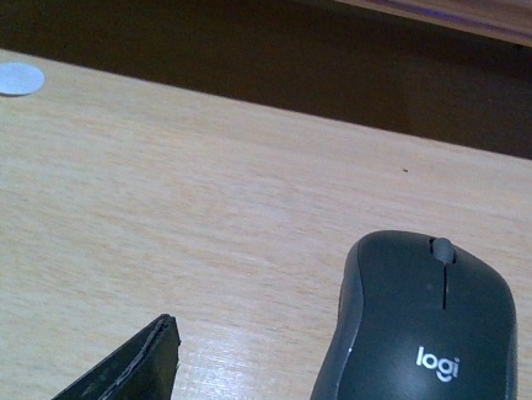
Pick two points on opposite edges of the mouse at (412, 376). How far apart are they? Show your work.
Physical span: about 5.3 cm
Opposite edges: (323, 363), (517, 393)
Span in pixels = sqrt((517 - 323)^2 + (393 - 363)^2) = 196 px
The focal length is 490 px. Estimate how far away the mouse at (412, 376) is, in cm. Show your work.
Depth = focal length * physical span / span in pixels = 490 * 5.3 / 196 = 13.2 cm
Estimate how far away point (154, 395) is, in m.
0.088
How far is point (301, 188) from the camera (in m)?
0.207
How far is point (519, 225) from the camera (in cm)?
21.4
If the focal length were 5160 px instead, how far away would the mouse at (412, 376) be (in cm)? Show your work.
Depth = focal length * physical span / span in pixels = 5160 * 5.3 / 196 = 139.5 cm
